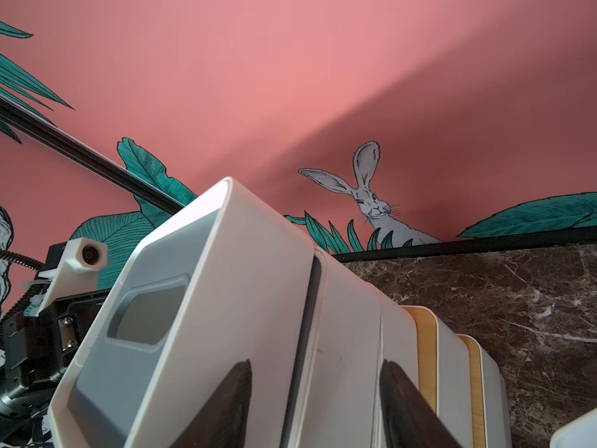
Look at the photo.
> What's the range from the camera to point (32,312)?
around 25.7 centimetres
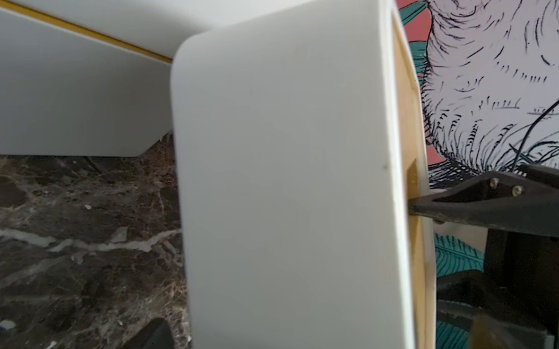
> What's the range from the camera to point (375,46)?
around 5.9 centimetres
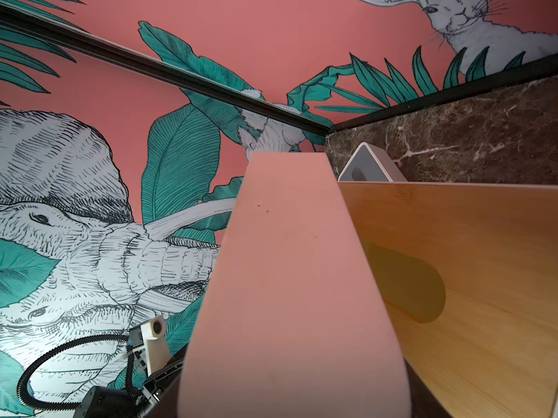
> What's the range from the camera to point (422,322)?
around 13.7 centimetres
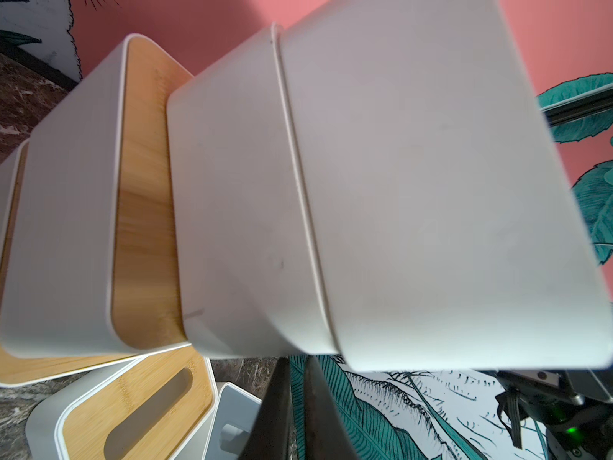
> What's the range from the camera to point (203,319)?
around 9.6 centimetres
